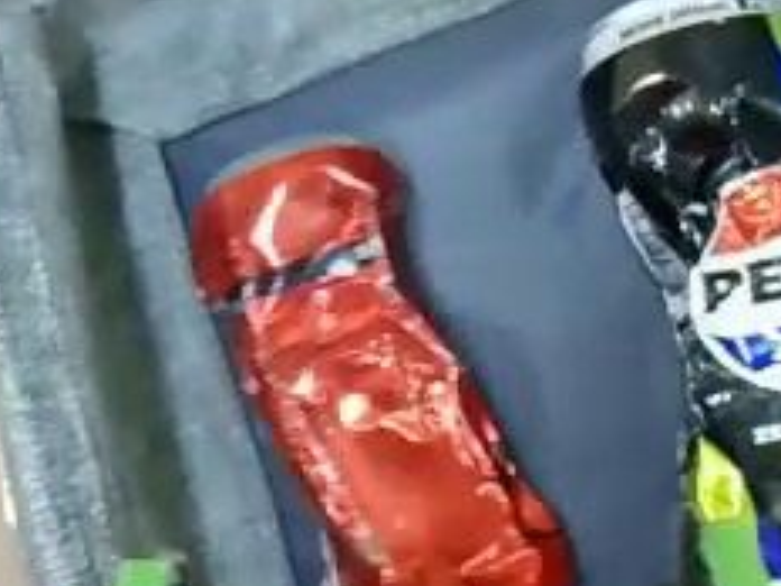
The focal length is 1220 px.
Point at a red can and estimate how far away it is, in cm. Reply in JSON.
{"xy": [388, 459], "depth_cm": 26.3}
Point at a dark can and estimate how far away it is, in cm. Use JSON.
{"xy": [772, 345], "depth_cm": 23.4}
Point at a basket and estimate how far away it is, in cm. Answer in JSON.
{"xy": [11, 459], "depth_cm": 25.2}
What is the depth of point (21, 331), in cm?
26.3
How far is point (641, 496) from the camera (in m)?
0.279
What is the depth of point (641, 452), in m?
0.281
